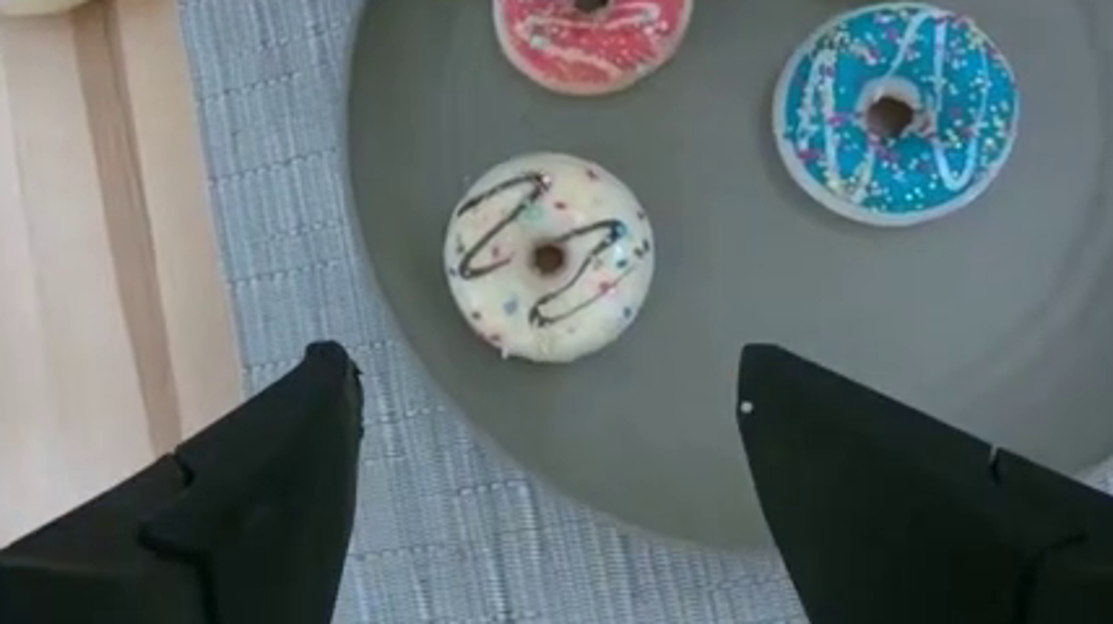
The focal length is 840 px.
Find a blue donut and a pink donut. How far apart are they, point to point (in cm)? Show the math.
Blue donut: at (898, 84), depth ~ 18.4 cm
Pink donut: at (591, 19), depth ~ 20.0 cm
Difference across the image ~ 6.8 cm
Depth difference = 20.0 - 18.4 = 1.6 cm
Distance = sqrt(difference across the image**2 + depth difference**2) = sqrt(6.8**2 + 1.6**2) = 7.0 cm
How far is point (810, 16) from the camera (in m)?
0.203
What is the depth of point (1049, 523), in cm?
6.1
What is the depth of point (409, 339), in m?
0.205
